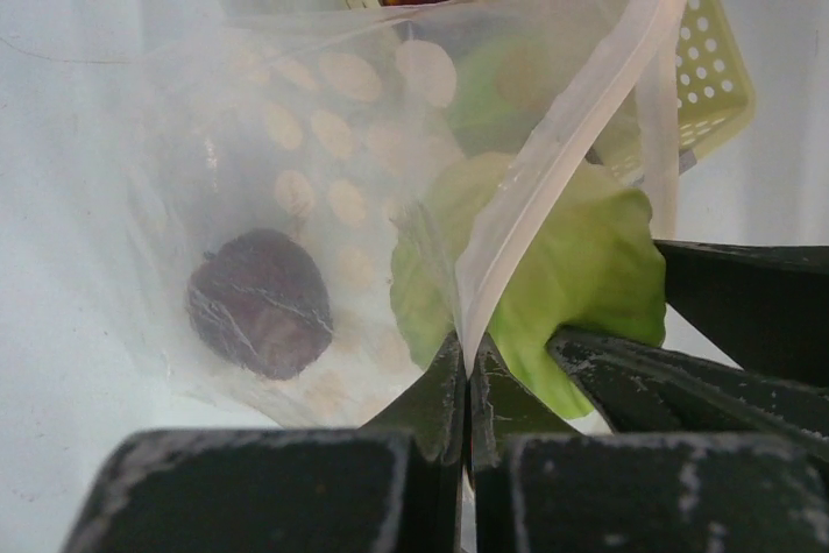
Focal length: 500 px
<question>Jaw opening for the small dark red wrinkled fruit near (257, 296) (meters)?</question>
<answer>0.093 meters</answer>
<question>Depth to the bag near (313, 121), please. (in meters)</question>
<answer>0.322 meters</answer>
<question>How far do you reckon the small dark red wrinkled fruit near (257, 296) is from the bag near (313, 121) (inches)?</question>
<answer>4.6 inches</answer>
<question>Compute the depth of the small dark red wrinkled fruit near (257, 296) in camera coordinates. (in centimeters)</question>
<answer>32.0 centimeters</answer>
